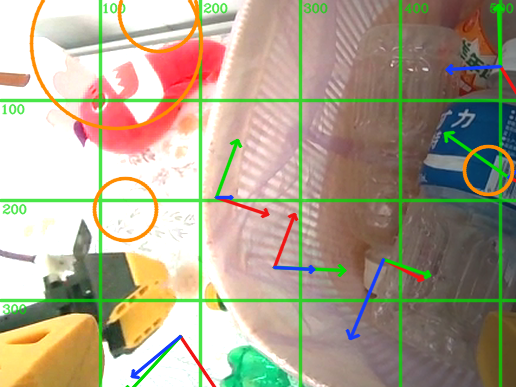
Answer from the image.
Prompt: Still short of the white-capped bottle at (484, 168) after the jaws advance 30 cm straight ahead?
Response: no

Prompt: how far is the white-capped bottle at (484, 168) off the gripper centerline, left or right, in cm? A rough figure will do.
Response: right by 9 cm

